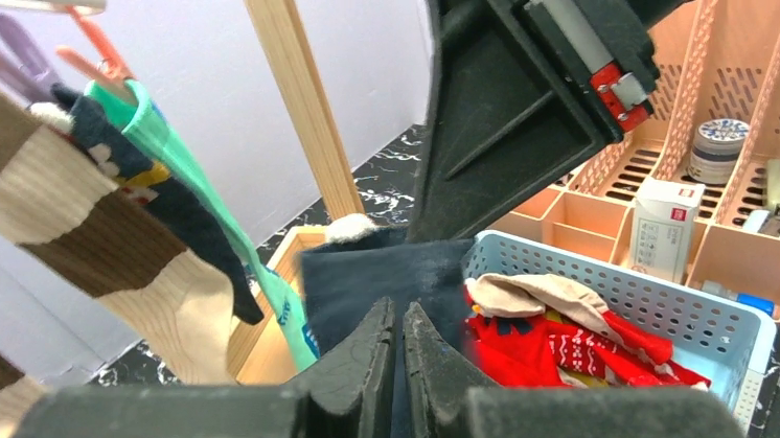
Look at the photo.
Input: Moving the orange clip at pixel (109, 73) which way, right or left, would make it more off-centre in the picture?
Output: Left.
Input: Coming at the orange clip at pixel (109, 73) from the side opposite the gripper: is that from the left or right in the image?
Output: Left.
